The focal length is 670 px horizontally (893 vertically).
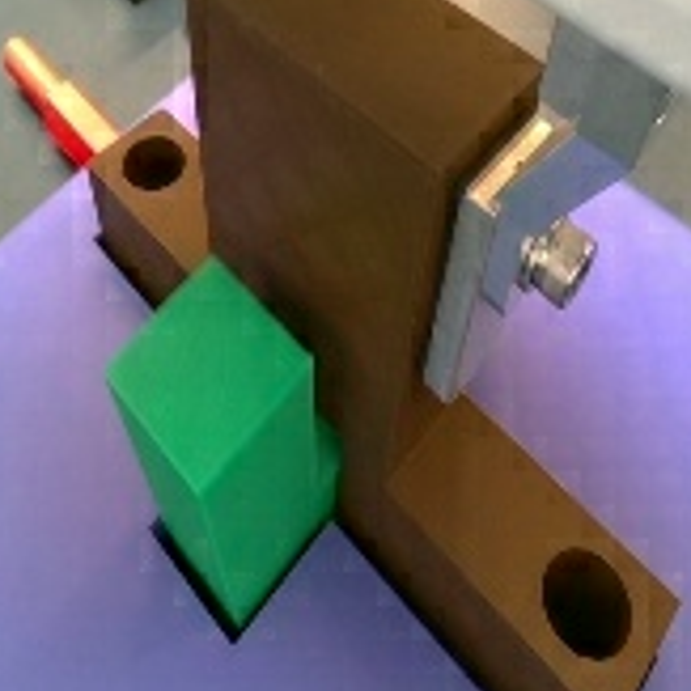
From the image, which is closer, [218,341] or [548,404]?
[218,341]

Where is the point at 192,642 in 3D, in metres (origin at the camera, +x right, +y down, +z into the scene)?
(-0.037, 0.055, 0.159)

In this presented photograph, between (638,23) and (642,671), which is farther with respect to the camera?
(642,671)

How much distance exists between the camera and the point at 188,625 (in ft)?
0.527

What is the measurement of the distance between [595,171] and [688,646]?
10.5cm

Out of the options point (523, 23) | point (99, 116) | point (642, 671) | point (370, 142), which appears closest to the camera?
point (370, 142)

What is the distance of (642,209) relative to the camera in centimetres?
22.2

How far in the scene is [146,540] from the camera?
0.170 metres

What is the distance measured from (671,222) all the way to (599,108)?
14.1 cm

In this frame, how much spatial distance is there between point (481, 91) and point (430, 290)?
27mm

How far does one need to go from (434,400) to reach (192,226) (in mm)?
86

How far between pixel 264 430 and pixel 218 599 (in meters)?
0.054

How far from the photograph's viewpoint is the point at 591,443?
0.185 meters

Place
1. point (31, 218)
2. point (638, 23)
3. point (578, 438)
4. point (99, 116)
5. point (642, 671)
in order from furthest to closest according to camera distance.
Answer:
point (99, 116) → point (31, 218) → point (578, 438) → point (642, 671) → point (638, 23)

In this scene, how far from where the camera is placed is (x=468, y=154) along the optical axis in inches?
4.33

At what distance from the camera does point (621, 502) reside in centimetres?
17.7

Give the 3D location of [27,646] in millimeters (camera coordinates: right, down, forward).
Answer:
(-79, 56, 157)

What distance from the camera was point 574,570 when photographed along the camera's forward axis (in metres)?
0.163

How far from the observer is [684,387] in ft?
0.631

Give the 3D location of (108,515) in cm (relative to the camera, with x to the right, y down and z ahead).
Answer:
(-6.4, 3.4, 17.3)

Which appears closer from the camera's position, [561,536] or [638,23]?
[638,23]

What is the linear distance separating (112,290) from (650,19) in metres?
0.174

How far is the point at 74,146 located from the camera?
0.289 m
